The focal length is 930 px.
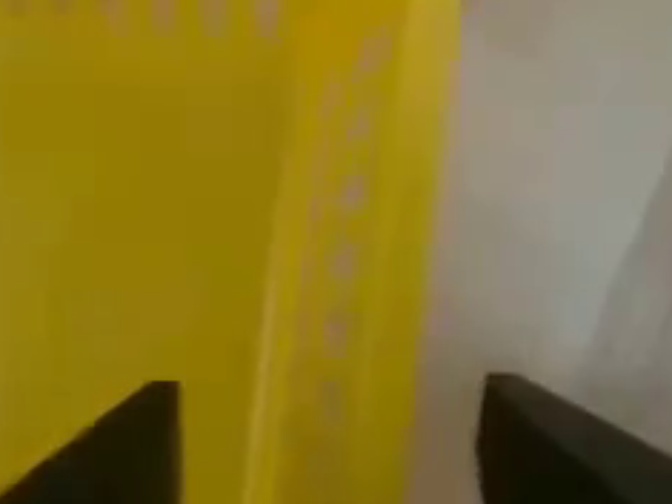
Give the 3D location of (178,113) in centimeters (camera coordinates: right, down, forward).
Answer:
(-2.3, -2.0, 13.5)

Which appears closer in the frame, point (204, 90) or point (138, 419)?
point (138, 419)

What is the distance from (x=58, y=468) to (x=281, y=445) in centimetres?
5.3

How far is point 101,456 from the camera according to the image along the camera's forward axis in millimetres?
80

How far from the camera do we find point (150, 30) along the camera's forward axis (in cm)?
13.5

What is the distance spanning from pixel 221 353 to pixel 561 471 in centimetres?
6.0

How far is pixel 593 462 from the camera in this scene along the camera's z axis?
0.274 feet

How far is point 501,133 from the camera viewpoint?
137 mm

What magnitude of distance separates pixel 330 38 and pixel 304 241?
2.9 cm

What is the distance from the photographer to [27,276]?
0.132 meters

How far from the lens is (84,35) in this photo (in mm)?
135

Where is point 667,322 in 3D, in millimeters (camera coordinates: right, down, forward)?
(46, 10, 136)

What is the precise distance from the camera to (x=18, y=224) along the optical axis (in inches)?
5.22

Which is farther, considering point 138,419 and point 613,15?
point 613,15

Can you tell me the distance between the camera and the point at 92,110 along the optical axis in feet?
0.440

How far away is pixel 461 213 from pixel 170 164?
0.043 m

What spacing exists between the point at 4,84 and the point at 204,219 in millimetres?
36

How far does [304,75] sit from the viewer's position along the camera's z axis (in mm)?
135

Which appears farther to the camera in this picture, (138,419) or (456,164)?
(456,164)

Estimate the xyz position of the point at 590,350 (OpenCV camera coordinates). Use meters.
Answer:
(0.035, 0.014, 0.135)

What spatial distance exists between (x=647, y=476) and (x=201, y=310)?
0.228 ft
